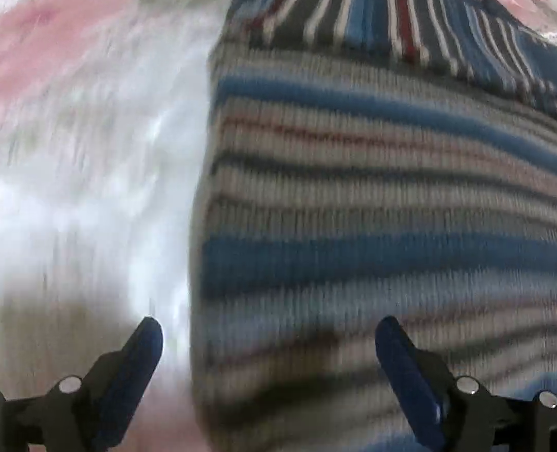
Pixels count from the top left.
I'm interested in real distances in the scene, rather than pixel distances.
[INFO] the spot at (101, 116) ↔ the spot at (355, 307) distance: 0.181 metres.
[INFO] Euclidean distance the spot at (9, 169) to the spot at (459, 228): 0.281 metres.
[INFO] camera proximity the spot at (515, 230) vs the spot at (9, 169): The spot at (9, 169).
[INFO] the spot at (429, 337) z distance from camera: 0.143 metres.
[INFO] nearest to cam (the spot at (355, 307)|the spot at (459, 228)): The spot at (355, 307).
